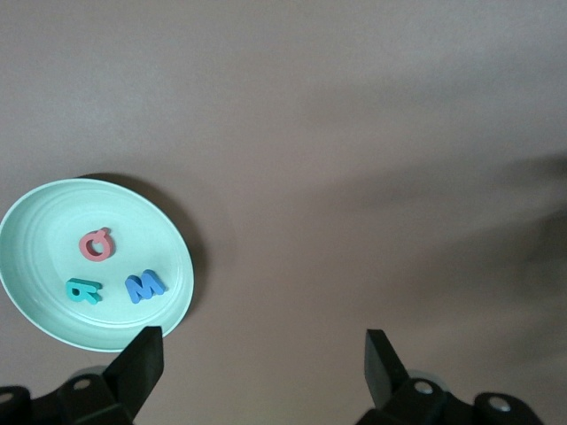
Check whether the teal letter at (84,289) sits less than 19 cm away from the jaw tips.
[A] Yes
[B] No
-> [B]
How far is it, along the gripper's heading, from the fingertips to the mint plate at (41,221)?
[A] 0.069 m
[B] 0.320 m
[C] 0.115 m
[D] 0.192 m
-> [D]
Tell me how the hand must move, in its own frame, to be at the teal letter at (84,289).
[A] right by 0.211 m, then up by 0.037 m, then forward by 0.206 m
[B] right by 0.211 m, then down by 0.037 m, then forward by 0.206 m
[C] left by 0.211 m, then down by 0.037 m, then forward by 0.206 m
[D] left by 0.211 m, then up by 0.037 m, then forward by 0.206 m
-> [C]
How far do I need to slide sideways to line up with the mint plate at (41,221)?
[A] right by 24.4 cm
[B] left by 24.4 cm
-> [B]
